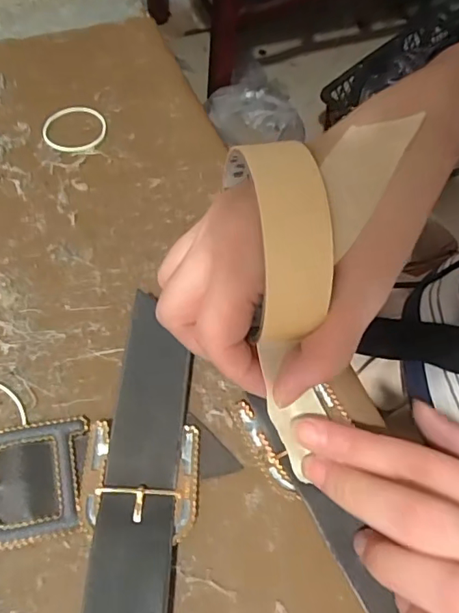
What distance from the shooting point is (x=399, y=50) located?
1284 mm

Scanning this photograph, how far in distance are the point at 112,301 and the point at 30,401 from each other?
0.064 meters

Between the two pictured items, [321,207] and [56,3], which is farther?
[56,3]

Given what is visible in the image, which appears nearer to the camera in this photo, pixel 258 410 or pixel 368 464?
pixel 368 464

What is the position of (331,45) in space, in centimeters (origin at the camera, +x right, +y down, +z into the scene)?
(31.4, -82.3, 159.3)

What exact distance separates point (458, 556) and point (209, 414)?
10.8cm

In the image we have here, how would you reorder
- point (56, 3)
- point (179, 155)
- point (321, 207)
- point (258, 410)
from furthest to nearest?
point (56, 3)
point (179, 155)
point (258, 410)
point (321, 207)

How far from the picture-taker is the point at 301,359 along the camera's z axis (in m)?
0.204

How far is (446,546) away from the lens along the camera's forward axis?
17.2 cm

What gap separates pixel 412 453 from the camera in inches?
8.00

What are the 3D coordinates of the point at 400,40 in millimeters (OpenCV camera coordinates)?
(425, -671, 1288)

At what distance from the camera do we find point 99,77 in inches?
13.44

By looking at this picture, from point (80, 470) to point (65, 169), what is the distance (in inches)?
7.14

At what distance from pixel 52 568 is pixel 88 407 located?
0.066 metres

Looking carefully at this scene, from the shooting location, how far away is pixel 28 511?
193mm

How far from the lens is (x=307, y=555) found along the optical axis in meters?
0.203

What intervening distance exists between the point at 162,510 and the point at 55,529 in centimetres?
4.3

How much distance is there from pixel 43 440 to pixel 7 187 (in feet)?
0.517

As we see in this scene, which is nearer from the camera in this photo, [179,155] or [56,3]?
[179,155]

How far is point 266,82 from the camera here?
4.611ft

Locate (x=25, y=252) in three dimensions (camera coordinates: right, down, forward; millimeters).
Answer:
(-114, -30, 266)

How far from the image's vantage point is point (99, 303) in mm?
255

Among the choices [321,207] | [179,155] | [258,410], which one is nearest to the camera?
[321,207]
